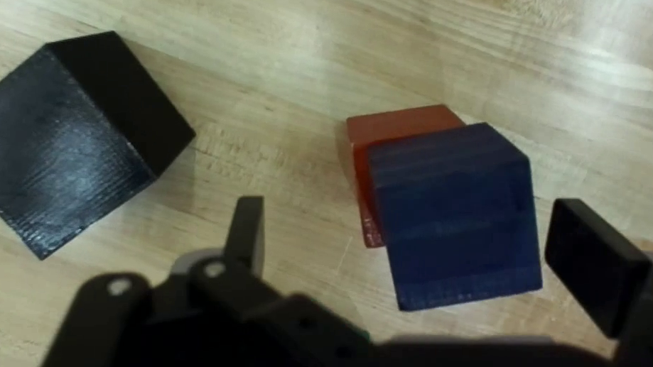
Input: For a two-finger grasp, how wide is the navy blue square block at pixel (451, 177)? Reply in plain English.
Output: 49 millimetres or so.
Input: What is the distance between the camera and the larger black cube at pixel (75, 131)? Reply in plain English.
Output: 200 millimetres or so.
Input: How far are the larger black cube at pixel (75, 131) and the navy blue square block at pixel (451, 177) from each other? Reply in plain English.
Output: Roughly 140 millimetres in a straight line.
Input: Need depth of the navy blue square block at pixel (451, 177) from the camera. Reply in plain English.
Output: I'd estimate 168 millimetres.
